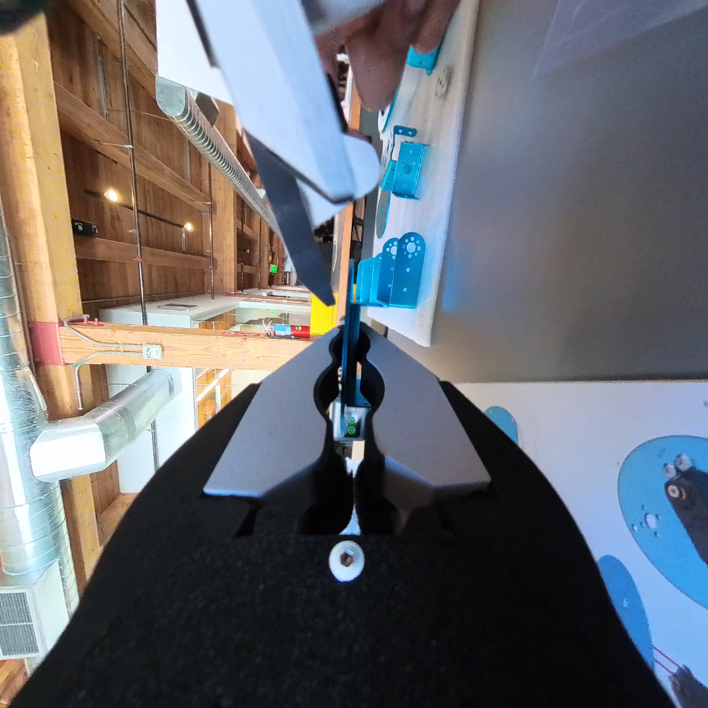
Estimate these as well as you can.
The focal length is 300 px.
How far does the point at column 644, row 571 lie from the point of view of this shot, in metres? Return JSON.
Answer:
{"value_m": 0.084}
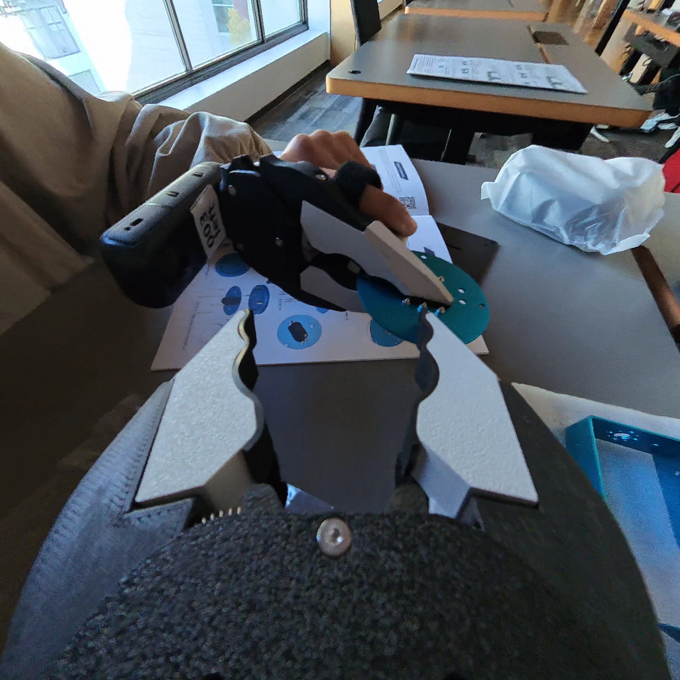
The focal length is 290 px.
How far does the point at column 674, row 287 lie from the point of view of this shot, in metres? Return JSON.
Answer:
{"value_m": 0.299}
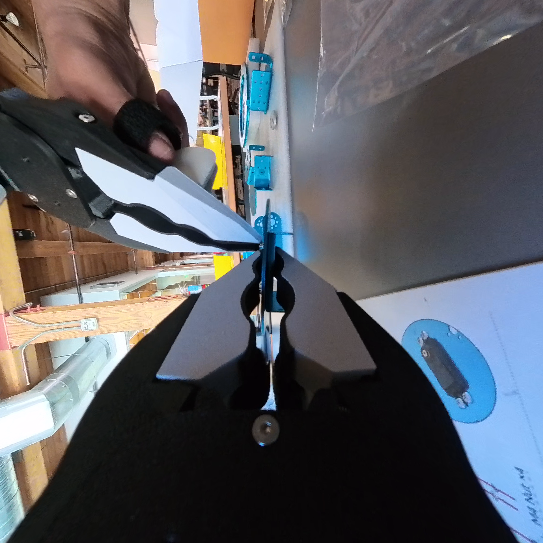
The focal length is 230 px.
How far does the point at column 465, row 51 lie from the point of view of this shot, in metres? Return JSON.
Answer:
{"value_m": 0.078}
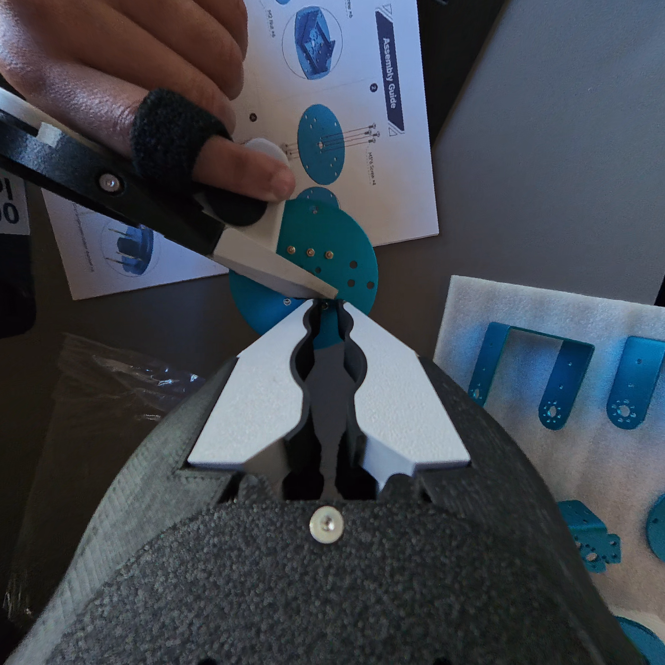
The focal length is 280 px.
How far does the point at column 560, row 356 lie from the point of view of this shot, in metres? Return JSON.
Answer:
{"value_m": 0.202}
